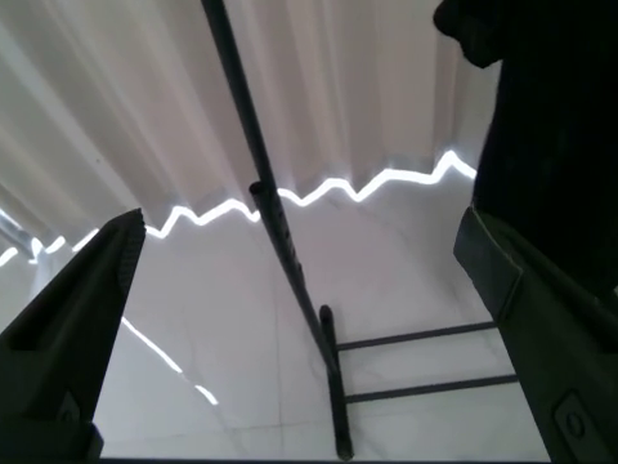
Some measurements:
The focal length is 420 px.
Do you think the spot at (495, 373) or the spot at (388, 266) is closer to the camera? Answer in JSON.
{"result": "spot at (495, 373)"}
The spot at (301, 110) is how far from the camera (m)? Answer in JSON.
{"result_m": 1.25}
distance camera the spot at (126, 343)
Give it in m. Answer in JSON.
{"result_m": 1.28}
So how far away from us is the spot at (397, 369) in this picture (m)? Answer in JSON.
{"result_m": 1.15}
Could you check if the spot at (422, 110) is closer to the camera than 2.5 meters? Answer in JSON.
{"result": true}
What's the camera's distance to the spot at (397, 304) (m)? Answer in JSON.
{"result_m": 1.26}
